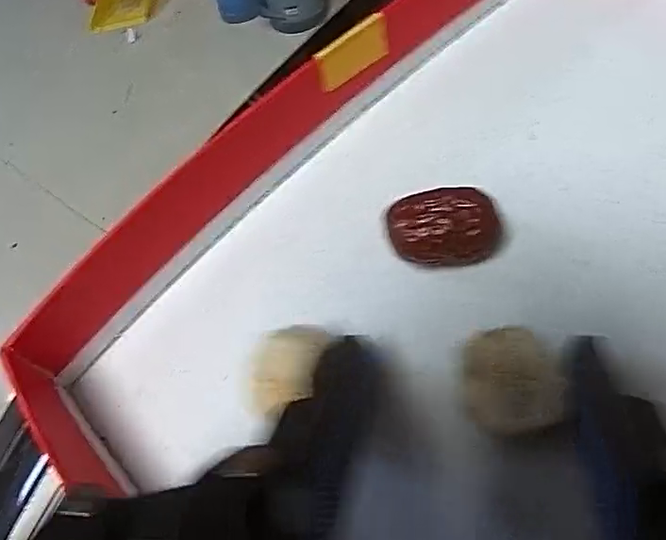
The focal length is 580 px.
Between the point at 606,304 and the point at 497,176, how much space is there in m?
0.046

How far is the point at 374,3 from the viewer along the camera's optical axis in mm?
212

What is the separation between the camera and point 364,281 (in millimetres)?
142

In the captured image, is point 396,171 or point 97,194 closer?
point 396,171

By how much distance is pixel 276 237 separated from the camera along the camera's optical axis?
0.504 ft

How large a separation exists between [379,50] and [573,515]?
0.132 m

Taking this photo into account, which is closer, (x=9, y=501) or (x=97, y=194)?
(x=9, y=501)

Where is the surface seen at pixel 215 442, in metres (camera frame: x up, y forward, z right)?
(-0.040, 0.130, -0.029)

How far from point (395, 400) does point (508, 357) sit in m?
0.028

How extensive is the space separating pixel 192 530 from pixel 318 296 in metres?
0.078

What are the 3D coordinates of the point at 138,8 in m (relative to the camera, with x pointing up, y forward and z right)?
(0.775, 1.616, -0.644)

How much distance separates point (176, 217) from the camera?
0.142 metres

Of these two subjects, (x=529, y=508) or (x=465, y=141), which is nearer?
(x=529, y=508)

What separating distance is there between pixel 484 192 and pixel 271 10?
54.55 inches

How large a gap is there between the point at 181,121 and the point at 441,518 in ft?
4.460

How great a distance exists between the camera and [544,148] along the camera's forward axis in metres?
0.151

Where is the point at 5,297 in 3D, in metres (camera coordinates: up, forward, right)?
(-0.085, 1.222, -0.783)

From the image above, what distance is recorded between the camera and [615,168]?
0.143 meters

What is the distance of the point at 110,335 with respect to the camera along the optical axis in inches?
5.74

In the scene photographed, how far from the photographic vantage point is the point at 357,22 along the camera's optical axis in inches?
8.17

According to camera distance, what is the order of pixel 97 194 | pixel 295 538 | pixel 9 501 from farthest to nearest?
pixel 97 194 → pixel 9 501 → pixel 295 538

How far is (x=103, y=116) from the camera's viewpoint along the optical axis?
1.439 metres

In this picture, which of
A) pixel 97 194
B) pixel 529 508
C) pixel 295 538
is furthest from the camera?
pixel 97 194
